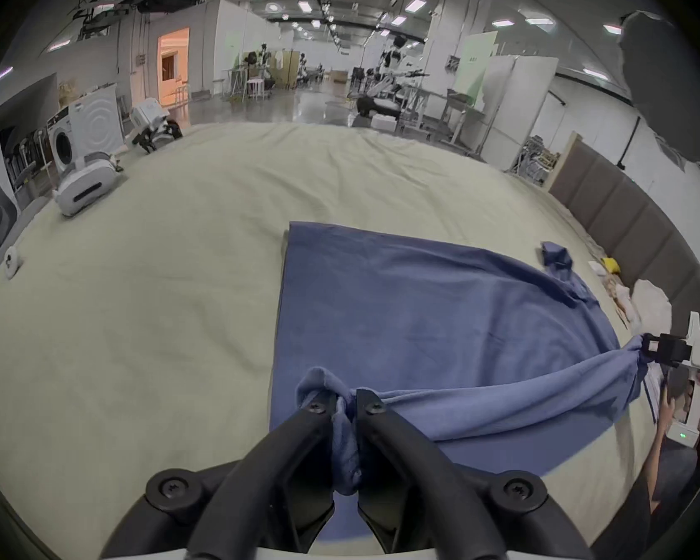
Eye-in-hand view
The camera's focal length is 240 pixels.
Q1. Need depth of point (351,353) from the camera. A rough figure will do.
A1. roughly 20 cm

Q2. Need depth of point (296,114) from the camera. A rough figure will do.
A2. roughly 295 cm

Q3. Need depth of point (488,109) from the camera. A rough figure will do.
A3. roughly 248 cm

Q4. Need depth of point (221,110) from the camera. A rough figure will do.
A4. roughly 306 cm

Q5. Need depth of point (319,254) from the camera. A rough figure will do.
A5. roughly 27 cm

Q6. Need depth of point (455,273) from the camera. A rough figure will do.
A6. roughly 29 cm

